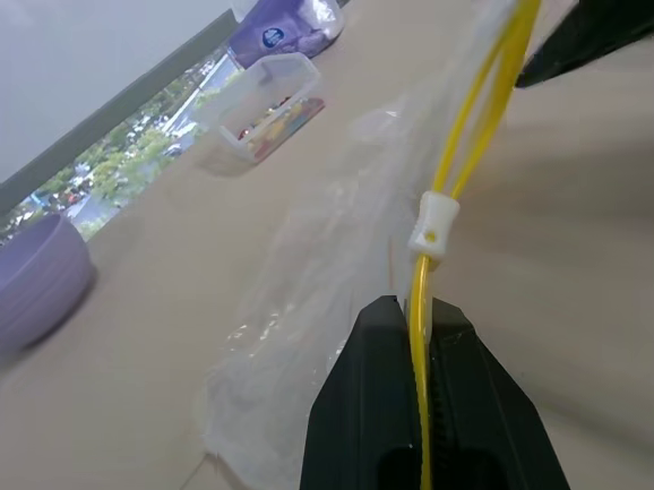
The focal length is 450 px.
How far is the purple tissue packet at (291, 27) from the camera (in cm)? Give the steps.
Physical span ≈ 10.3 cm
Edge pixels: (231, 37), (342, 19)
Span in the image = √((342 − 231)² + (37 − 19)²) = 112 px
Distance = focal length × physical span / span in the image = 450 × 10.3 / 112 = 41.4 cm
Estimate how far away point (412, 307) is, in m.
0.077
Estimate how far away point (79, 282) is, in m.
0.322
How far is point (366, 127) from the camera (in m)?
0.272
